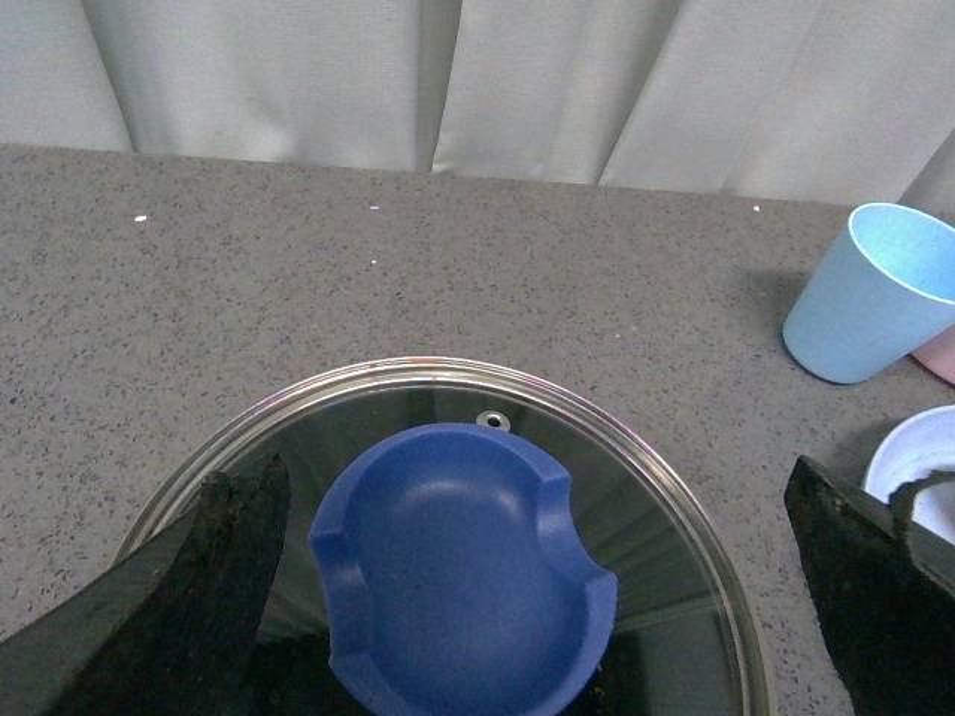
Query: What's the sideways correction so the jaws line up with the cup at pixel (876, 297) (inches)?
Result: 7.5 to the right
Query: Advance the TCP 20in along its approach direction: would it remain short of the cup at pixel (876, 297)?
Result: no
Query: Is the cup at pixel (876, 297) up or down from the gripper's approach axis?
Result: down
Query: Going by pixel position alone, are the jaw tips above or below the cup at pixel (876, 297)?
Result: below
